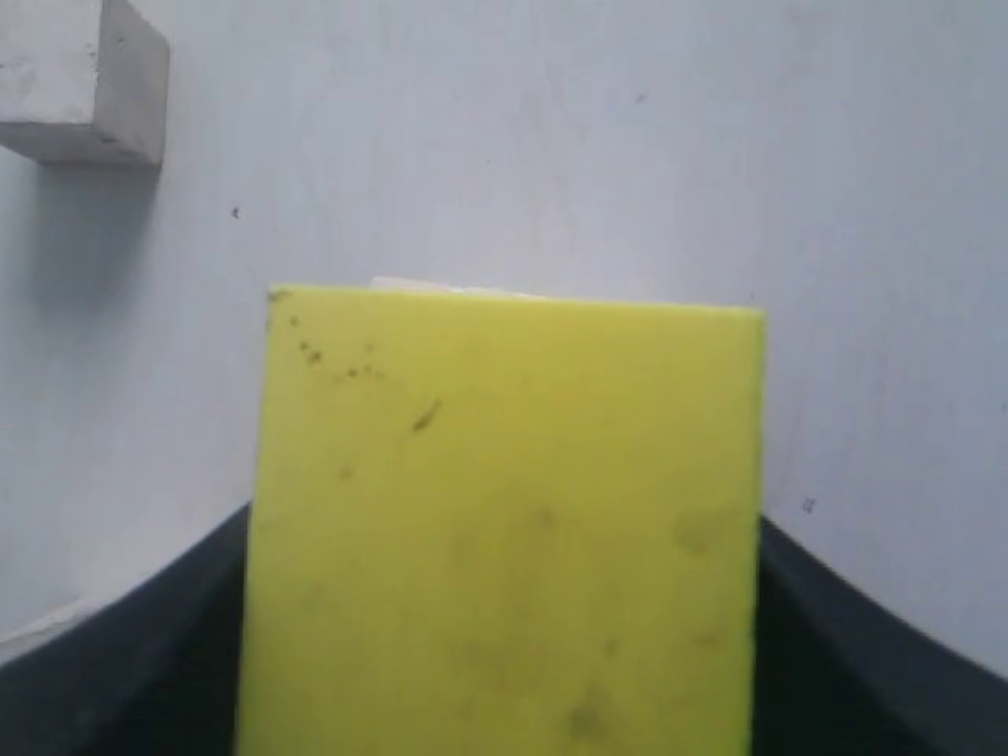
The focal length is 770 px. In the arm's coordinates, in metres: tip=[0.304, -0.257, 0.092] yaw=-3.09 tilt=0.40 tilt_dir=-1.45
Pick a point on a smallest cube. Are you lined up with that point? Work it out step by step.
Smallest cube: pixel (82, 62)
Going straight down, the gripper lands at: (512, 549)
Error right in the picture ≈ -0.114 m
Error up in the picture ≈ 0.108 m
Picture right, in the arm's axes = (cos(yaw), sin(yaw)) = (cos(-3.09), sin(-3.09)) = (-0.999, -0.052)
Picture up, in the arm's axes = (-sin(yaw), cos(yaw)) = (0.052, -0.999)
Move = error right · picture right + error up · picture up = -0.114 · (-0.999, -0.052) + 0.108 · (0.052, -0.999) = (0.120, -0.102) m
Goal = tip + move = (0.304, -0.257) + (0.120, -0.102) = (0.424, -0.359) m
Distance to move = √(0.120² + (-0.102)²) = 0.157 m
Lined up (within 0.02 m)? 0.157 ≥ 0.02, so no
